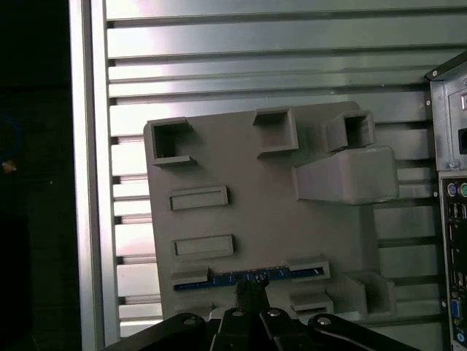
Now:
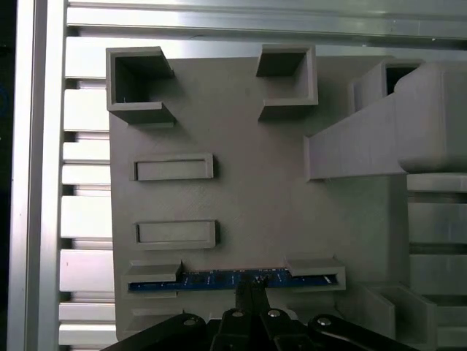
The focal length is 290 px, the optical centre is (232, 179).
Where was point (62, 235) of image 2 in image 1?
[117, 255]
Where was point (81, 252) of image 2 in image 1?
[132, 266]
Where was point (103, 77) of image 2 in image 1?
[139, 134]
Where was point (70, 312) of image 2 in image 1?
[127, 312]
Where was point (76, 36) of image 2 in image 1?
[116, 105]
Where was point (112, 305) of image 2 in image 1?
[159, 304]
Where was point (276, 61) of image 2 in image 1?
[267, 117]
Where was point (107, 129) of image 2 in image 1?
[145, 172]
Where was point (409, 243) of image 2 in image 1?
[377, 240]
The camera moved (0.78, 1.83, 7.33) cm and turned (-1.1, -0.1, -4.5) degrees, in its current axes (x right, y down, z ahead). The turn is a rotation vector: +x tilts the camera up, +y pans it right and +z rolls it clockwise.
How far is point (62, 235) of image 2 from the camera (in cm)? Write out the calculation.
Match in image 1: (117, 255)
Lens distortion: small
With the camera's turn undone = (117, 255) rotated by (1.1, 0.1, 4.5) degrees = (113, 240)
Shift in x = 113 - 62 = 51 px
Pixels from centre = 113 - 232 = -119 px
Depth = (focal length * move right - pixels from centre * move ahead) / shift = (290 * 0.78 - (-119) * 7.33) / 51 = (226.2 - (-872.27)) / 51 = 1098.47 / 51 = 21.5 cm
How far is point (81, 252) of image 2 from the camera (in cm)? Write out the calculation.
Match in image 1: (132, 266)
Lens distortion: small
With the camera's turn undone = (132, 266) rotated by (1.1, 0.1, 4.5) degrees = (127, 252)
Shift in x = 127 - 81 = 46 px
Pixels from centre = 127 - 232 = -105 px
Depth = (focal length * move right - pixels from centre * move ahead) / shift = (290 * 0.78 - (-105) * 7.33) / 46 = (226.2 - (-769.65)) / 46 = 995.85 / 46 = 21.6 cm
